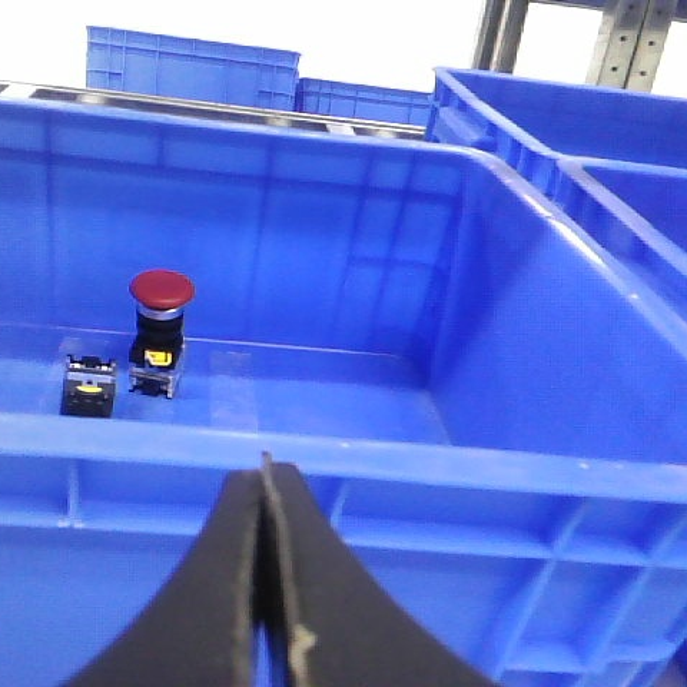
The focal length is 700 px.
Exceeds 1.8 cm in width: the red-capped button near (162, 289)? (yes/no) Yes
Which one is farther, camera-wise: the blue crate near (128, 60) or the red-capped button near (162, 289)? blue crate
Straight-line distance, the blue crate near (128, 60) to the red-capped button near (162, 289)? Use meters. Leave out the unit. 0.891
